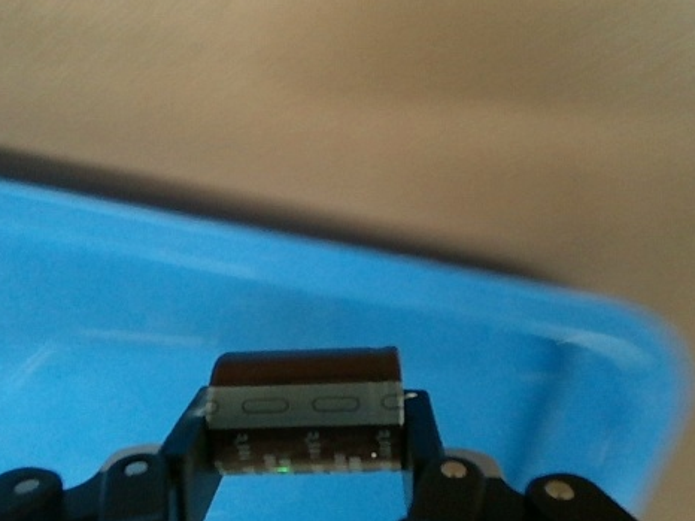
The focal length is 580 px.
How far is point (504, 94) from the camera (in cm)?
17.6
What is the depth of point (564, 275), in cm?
19.6
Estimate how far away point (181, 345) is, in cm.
20.9
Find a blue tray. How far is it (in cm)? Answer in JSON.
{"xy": [46, 326], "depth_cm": 20.8}
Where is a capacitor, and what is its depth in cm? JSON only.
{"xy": [318, 409], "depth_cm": 13.6}
